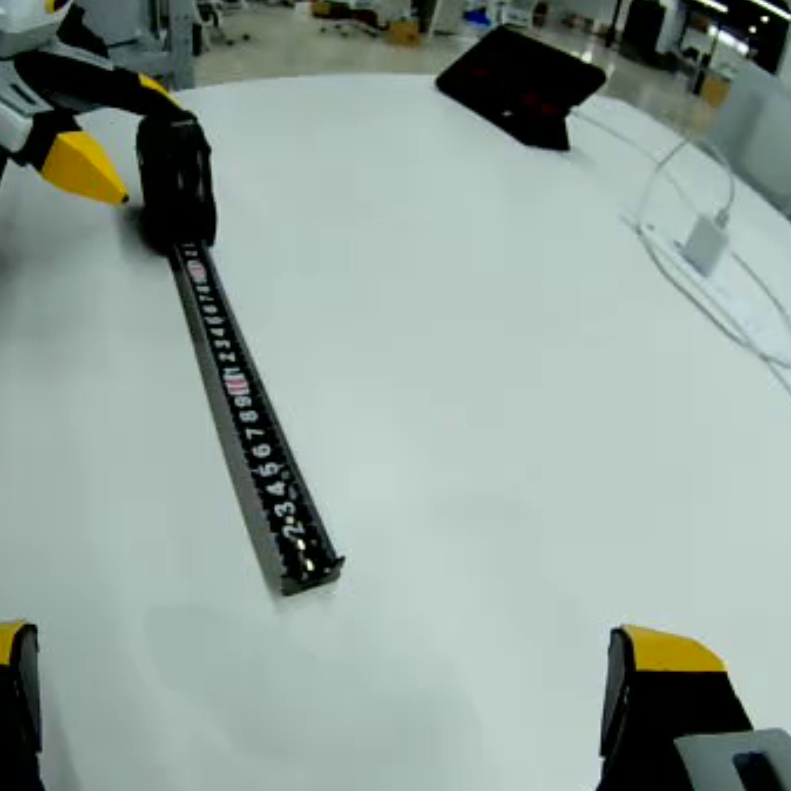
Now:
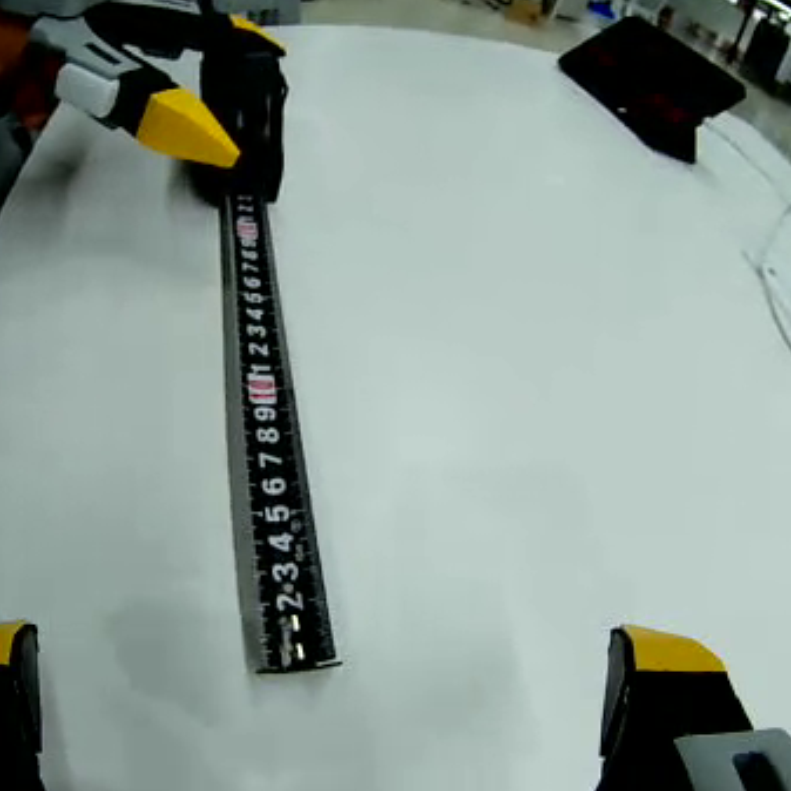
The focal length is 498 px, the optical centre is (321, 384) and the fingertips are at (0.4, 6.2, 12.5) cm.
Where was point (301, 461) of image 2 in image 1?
[288, 450]
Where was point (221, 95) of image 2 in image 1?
[161, 159]
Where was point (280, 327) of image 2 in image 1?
[242, 345]
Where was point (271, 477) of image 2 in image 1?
[265, 463]
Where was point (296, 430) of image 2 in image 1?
[278, 426]
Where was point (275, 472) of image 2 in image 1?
[268, 459]
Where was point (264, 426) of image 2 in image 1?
[250, 426]
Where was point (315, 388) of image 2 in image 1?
[282, 398]
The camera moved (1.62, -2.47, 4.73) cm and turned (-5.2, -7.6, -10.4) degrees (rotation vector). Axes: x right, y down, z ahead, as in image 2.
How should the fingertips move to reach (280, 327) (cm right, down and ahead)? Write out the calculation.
Same point in image 1: (242, 345)
Lens distortion: small
Corrected for the turn = (242, 345) rotated by (5.2, 7.6, 10.4) degrees = (320, 292)
Shift in x = 320 − 280 = 40 px
Pixels from centre = 320 − 321 = -1 px
Depth = (focal length × move right − pixels from centre × move ahead) / shift = (498 × 1.62 − (-1) × 4.73) / 40 = (806.76 − (-4.73)) / 40 = 811.49 / 40 = 20.3 cm
Right of the camera = (x − centre x) × depth / focal length = (280 − 321) × 20.3 / 498 = -1.7 cm
Down from the camera = (y − centre y) × depth / focal length = (327 − 384) × 20.3 / 498 = -2.3 cm
From the fingertips = (right, down, depth) − fingertips = (-1.7, -2.3, 20.3) − (0.4, 6.2, 12.5) = (-2.1, -8.5, 7.8) cm
Between the fingers? no
